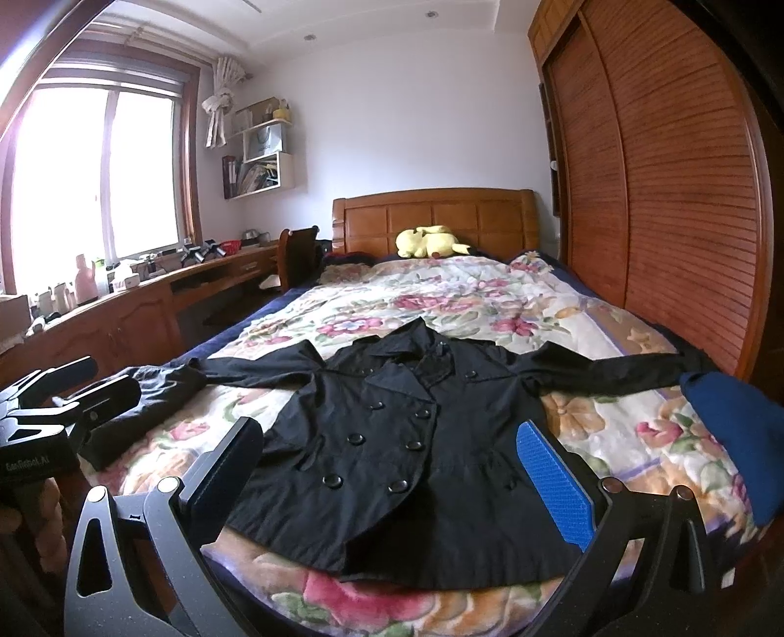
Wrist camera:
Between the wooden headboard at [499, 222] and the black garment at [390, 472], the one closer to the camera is the black garment.
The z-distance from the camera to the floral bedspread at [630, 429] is 13.9 in.
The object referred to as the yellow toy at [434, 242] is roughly 14.7 in long.
